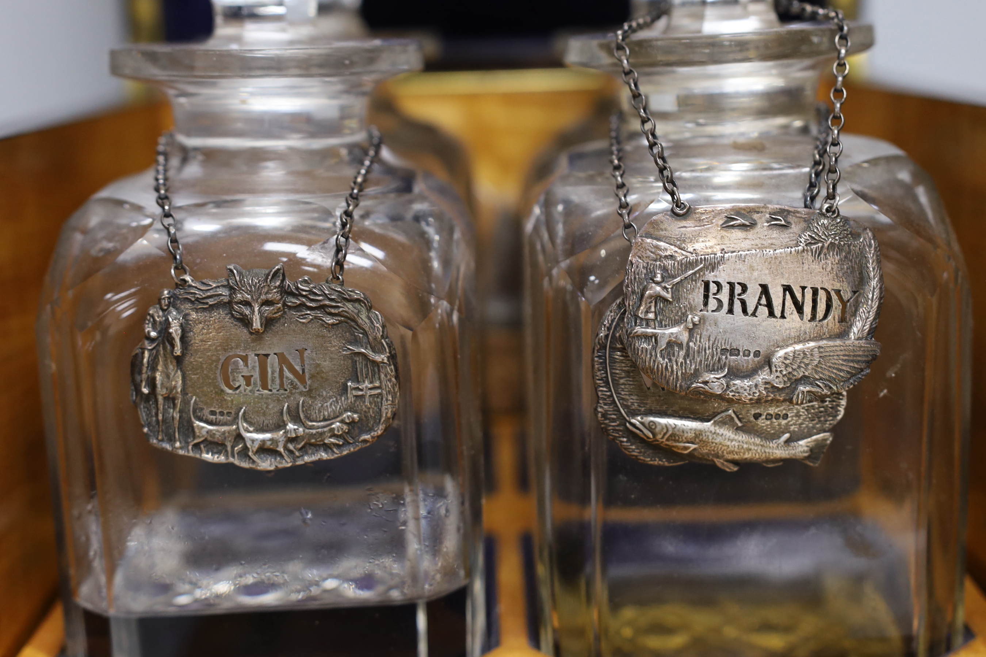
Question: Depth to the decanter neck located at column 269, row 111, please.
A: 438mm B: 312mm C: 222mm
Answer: B

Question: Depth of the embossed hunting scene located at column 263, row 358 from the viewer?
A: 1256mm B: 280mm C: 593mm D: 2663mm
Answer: B

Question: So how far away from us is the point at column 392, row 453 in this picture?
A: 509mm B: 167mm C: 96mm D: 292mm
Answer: D

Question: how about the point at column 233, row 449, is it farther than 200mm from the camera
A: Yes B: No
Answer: A

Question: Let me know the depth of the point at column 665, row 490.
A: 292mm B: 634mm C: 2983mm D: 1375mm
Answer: A

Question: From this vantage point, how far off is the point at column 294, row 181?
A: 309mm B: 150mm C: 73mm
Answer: A

